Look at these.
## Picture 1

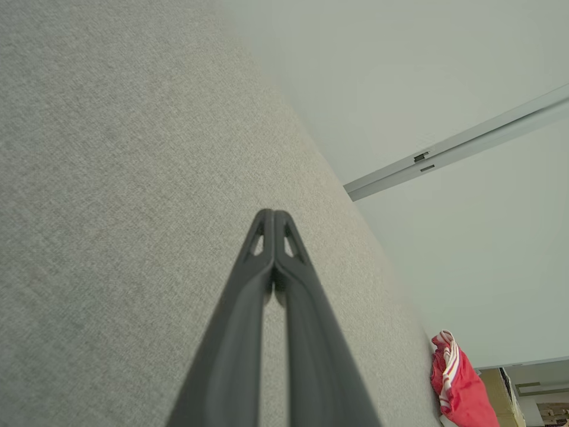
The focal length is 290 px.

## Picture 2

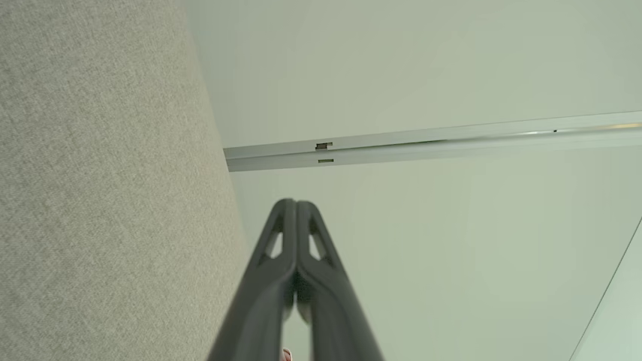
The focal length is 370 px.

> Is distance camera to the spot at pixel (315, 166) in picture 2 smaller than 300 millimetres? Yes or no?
No.
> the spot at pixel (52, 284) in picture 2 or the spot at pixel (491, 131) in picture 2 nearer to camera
The spot at pixel (52, 284) in picture 2.
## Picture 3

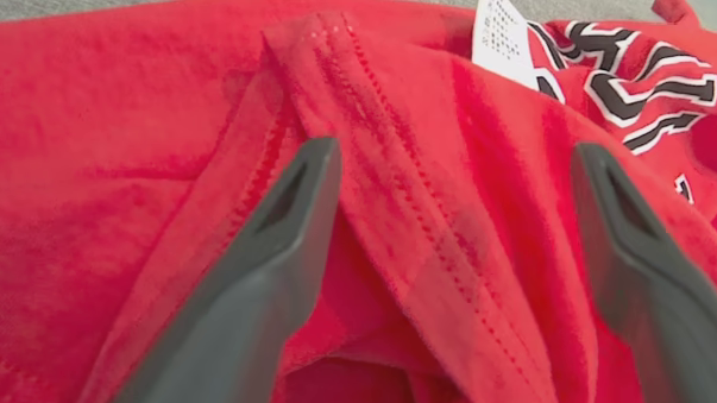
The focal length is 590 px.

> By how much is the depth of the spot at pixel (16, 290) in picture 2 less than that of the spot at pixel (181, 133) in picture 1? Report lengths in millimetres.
63 millimetres.
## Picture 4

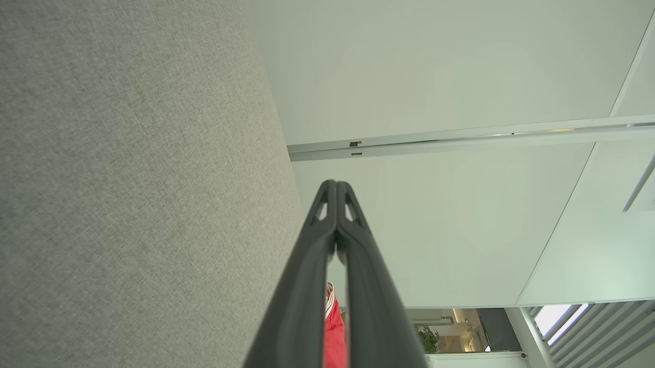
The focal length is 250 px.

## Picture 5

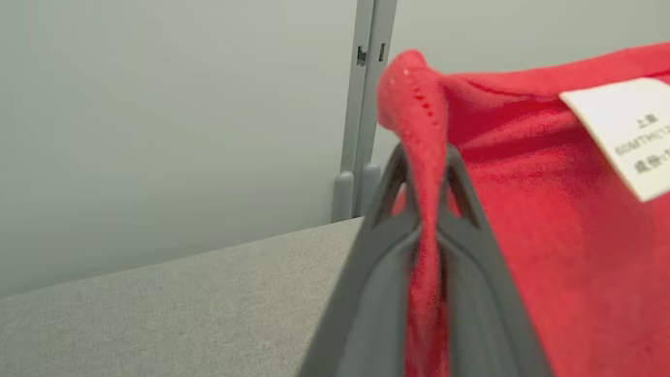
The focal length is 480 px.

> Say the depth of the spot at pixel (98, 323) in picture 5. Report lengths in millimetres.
About 431 millimetres.
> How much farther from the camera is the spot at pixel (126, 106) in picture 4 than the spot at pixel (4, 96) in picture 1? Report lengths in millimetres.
24 millimetres.
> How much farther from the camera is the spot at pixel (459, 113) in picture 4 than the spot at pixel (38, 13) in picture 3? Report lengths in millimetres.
503 millimetres.
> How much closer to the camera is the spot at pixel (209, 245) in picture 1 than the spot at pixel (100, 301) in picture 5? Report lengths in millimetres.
257 millimetres.
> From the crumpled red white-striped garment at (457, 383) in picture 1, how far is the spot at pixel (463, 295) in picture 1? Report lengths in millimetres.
About 517 millimetres.
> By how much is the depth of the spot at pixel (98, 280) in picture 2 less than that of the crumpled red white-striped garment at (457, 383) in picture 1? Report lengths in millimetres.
250 millimetres.
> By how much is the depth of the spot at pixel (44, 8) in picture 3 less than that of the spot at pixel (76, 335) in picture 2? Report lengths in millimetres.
23 millimetres.
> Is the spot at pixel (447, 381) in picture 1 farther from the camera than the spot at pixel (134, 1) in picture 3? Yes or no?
Yes.
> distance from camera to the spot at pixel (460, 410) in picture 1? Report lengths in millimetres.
About 419 millimetres.
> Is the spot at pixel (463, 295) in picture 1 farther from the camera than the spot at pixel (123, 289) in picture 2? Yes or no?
Yes.
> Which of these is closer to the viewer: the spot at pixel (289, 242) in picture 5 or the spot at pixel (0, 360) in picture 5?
The spot at pixel (0, 360) in picture 5.
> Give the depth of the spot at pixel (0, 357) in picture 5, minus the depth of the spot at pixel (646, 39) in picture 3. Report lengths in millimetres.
231 millimetres.
